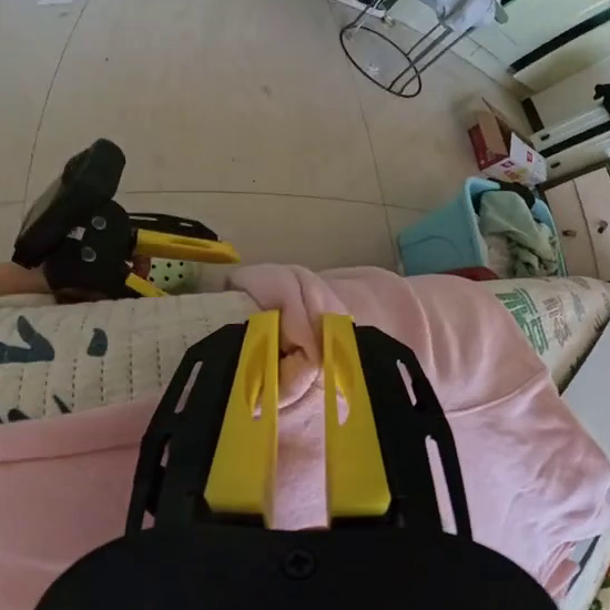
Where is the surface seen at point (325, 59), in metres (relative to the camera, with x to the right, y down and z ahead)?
(0.073, -0.843, 0.899)

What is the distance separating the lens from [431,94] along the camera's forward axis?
112.3 centimetres

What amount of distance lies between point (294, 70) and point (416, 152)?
1.650 ft

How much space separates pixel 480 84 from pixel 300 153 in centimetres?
137.0

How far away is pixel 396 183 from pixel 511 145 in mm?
626

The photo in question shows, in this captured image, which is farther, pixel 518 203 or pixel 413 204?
pixel 413 204

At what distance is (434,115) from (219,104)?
0.871m

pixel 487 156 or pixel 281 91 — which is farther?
pixel 487 156

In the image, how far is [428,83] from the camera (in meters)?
1.128

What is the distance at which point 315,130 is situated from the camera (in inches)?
33.68

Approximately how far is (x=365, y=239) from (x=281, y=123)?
16.03 inches

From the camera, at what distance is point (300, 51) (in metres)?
0.859

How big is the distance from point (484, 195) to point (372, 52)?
2.543 feet

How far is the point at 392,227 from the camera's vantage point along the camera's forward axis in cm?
92.5

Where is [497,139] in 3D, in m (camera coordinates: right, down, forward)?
(0.796, -0.695, 1.071)

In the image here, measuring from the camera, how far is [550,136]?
47.88 inches

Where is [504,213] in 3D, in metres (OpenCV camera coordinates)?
(0.527, -0.248, 0.725)

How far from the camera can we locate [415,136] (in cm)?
103.3

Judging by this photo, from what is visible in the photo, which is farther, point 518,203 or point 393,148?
point 393,148

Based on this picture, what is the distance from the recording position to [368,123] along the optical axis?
0.947 m

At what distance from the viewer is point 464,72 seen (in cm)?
128.9
